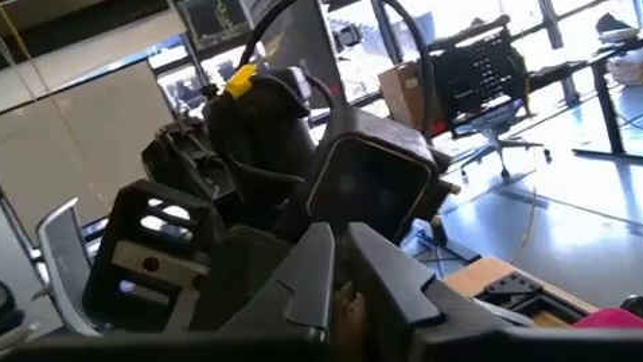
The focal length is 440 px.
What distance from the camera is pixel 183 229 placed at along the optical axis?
175mm

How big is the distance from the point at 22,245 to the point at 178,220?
11.523ft

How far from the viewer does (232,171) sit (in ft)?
0.795

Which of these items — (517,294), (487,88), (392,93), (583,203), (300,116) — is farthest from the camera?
(583,203)

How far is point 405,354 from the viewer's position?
0.208 ft

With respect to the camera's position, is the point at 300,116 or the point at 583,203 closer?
the point at 300,116

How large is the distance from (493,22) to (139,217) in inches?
98.24

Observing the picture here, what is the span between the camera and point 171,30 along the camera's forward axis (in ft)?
11.531

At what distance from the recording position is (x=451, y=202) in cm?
354.2

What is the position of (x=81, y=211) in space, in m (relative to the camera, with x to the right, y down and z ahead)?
(-1.671, 0.214, 2.964)

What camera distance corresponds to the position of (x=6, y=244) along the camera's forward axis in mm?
2995

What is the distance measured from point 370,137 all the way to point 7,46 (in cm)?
395.0

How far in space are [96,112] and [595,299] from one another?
3133 millimetres

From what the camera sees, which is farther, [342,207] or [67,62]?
[67,62]

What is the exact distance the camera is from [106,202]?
3.009 metres

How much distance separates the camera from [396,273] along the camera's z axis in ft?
0.251

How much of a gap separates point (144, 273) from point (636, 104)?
4.700m

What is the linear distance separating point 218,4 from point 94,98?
1.335 metres

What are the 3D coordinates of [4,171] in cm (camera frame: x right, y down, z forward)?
(-213.3, -6.4, 283.0)

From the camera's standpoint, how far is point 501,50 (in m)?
2.325

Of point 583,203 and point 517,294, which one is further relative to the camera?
point 583,203

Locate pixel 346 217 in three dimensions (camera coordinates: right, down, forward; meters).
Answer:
(0.011, 0.016, 0.192)

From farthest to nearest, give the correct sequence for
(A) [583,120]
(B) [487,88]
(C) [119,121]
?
(A) [583,120]
(C) [119,121]
(B) [487,88]
